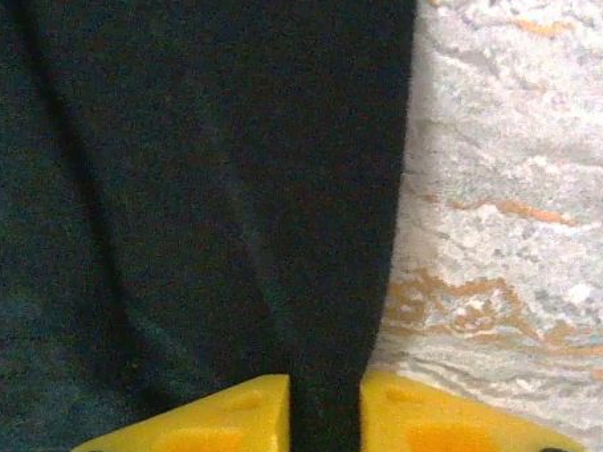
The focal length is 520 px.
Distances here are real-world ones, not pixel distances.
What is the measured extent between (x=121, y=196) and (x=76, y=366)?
1.29 inches

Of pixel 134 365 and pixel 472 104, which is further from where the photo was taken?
pixel 134 365

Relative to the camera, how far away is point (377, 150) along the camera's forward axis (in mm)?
80

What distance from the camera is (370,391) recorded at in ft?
0.269

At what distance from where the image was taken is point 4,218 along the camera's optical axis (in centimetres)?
9.2

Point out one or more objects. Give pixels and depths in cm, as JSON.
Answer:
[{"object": "shirt", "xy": [158, 122], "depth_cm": 8.5}]

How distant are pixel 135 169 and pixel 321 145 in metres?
0.032

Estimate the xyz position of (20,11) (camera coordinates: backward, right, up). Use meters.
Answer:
(-0.084, -0.046, 0.035)

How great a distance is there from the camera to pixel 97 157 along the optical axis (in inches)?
3.50

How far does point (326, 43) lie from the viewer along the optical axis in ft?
0.252

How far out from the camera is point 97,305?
0.311ft

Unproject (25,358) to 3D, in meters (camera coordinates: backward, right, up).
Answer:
(-0.099, -0.051, -0.025)

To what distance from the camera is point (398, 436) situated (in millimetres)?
68

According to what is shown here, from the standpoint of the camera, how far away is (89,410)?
0.328 ft

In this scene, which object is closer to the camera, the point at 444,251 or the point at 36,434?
the point at 444,251
